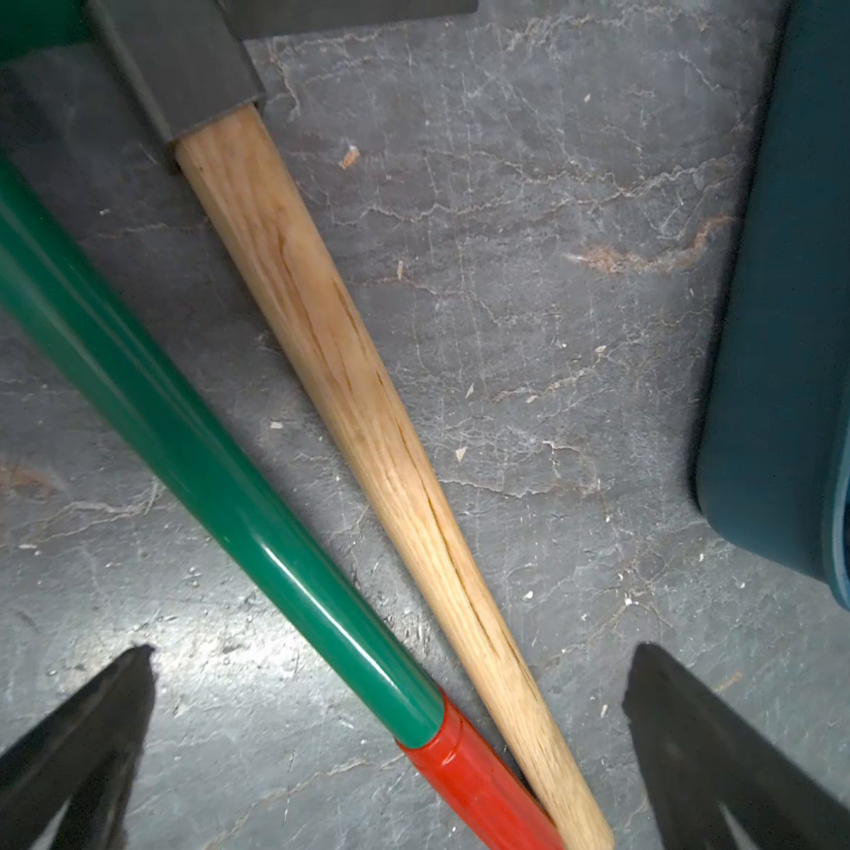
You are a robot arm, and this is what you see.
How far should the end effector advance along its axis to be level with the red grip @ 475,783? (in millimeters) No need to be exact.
39 millimetres
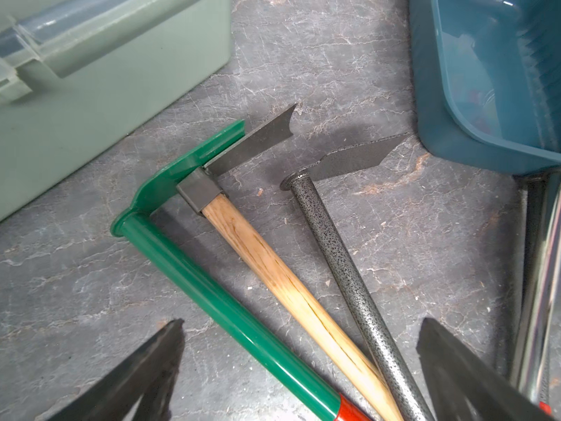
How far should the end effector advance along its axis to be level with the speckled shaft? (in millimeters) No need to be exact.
56 millimetres
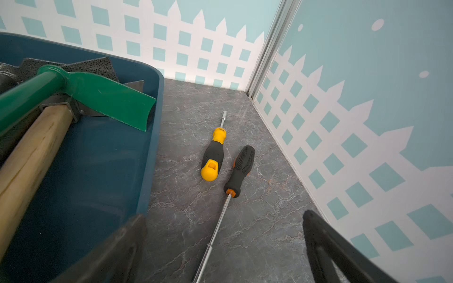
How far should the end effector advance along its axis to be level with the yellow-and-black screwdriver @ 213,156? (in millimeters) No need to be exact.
142 millimetres
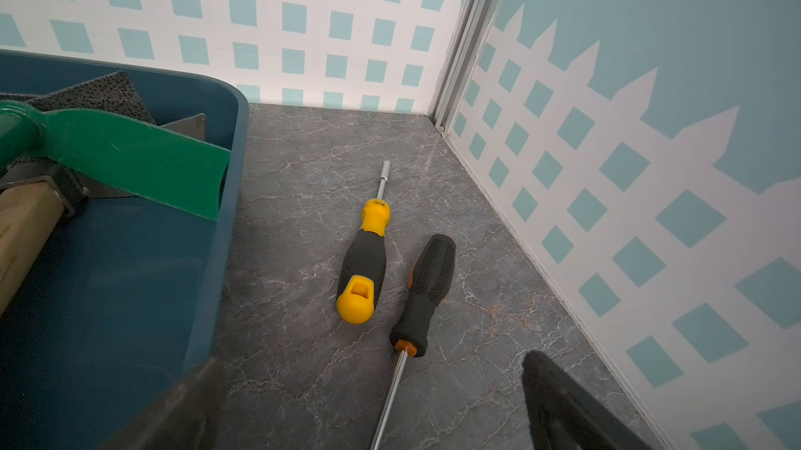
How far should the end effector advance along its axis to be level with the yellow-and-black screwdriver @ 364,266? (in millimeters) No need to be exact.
110 millimetres
